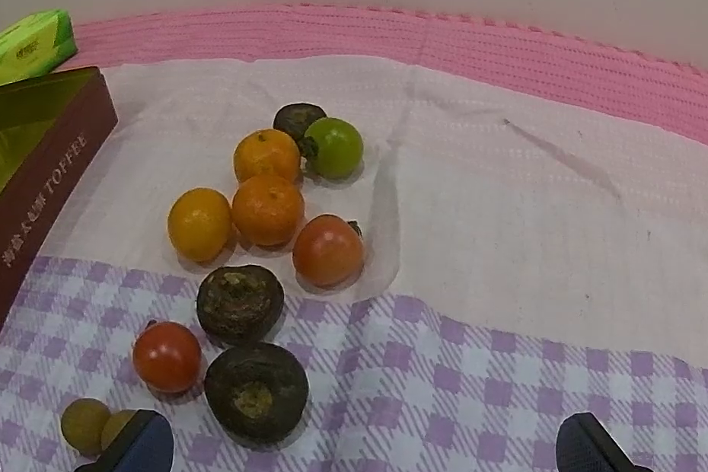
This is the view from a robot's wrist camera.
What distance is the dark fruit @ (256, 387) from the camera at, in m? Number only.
0.181
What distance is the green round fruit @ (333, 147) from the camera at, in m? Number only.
0.270
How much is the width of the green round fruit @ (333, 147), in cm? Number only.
3.6
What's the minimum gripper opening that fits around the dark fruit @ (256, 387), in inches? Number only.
1.6
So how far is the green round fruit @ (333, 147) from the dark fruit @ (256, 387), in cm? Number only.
15.3
